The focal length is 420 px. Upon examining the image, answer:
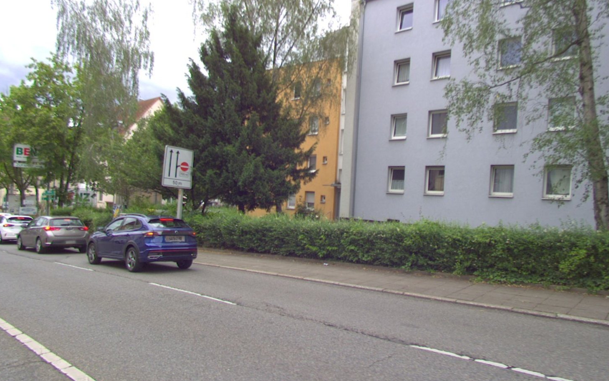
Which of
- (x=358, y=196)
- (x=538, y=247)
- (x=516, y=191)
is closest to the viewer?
(x=538, y=247)

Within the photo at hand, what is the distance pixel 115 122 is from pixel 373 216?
58.4 feet

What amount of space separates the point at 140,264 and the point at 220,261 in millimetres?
4088

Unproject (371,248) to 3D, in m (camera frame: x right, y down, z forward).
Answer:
(1.87, 1.56, 11.53)

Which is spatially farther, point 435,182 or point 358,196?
point 358,196

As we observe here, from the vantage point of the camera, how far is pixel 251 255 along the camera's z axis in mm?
15166

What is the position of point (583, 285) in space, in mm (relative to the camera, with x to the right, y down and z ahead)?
(5618, 1850, 8368)

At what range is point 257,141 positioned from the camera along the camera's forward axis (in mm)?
17243

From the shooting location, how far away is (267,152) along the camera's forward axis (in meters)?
17.6

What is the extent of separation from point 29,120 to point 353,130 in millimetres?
24314

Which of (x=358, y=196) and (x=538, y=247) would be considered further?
(x=358, y=196)

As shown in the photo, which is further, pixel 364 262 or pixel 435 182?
pixel 435 182

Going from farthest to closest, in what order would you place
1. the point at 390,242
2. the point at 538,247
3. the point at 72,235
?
the point at 72,235 → the point at 390,242 → the point at 538,247

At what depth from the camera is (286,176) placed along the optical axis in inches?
677

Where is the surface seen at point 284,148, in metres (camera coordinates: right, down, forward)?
(-0.90, -1.78, 18.54)

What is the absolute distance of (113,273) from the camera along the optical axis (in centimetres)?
1149

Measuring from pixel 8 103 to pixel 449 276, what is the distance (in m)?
43.0

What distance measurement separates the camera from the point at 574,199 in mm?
16401

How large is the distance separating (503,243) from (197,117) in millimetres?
13516

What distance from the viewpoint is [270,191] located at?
56.4 feet

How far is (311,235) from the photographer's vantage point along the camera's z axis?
506 inches

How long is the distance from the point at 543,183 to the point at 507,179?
161 cm

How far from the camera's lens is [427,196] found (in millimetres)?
20442
